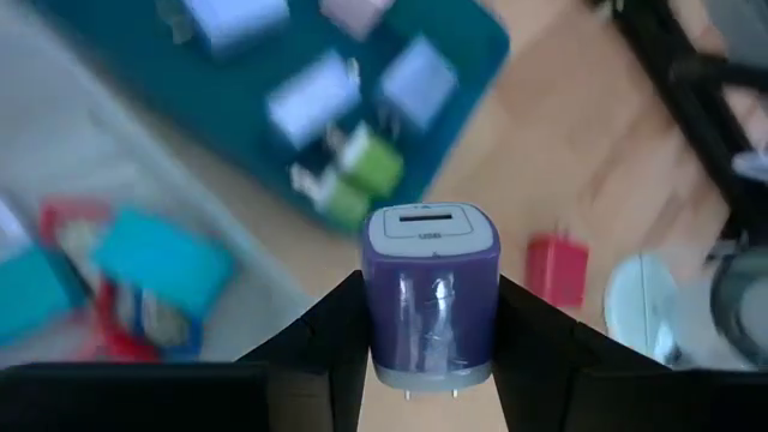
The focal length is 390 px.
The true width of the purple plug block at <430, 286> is 2.8 cm.
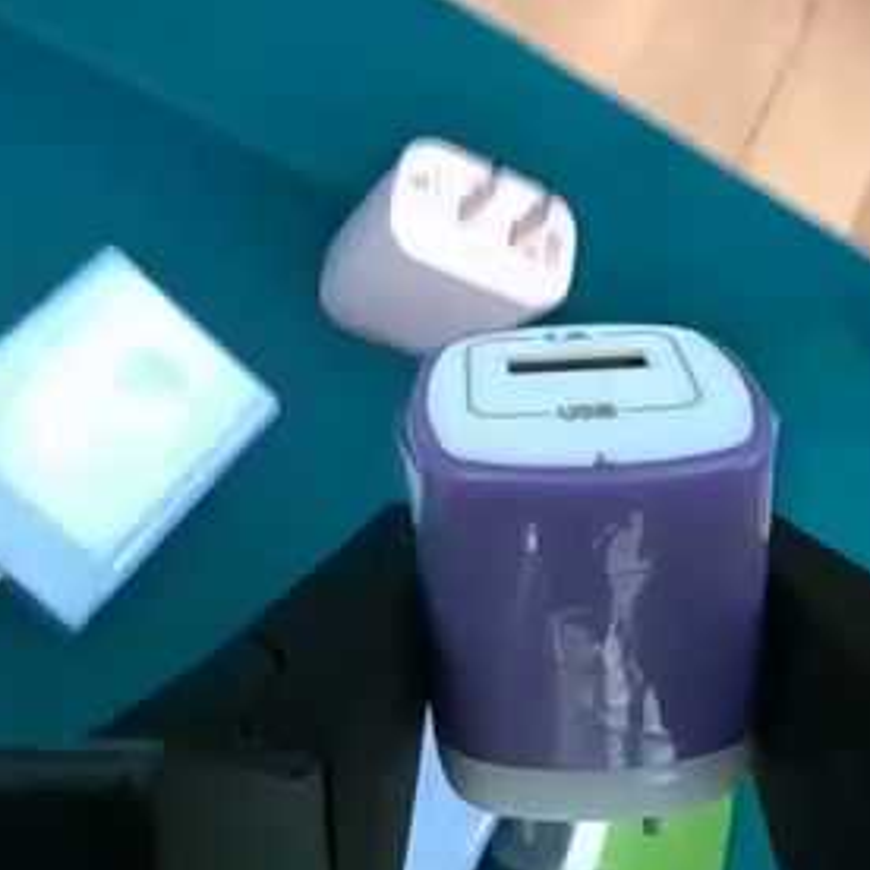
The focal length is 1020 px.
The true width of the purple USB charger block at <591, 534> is 2.8 cm.
